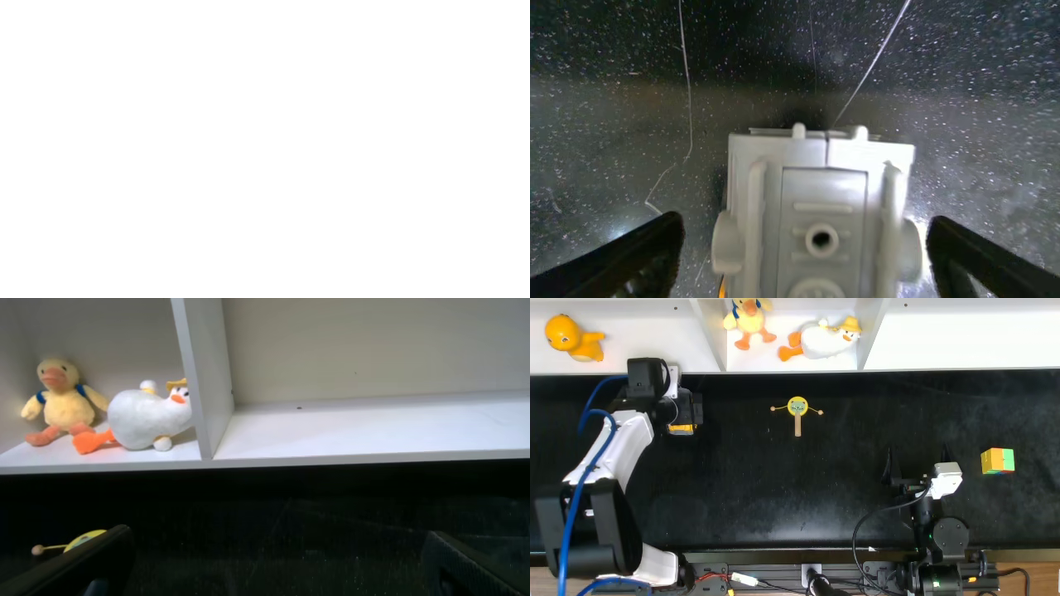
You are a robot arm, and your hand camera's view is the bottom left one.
* **planar gripper move to the divider seen at [203, 377]:** Left: 2.8 inches, up: 0.1 inches
* **distance, fingertips to the white plush duck seen at [149, 418]:** 10.9 inches
* **fingertips → the yellow plush duck seen at [56, 402]:** 17.6 inches
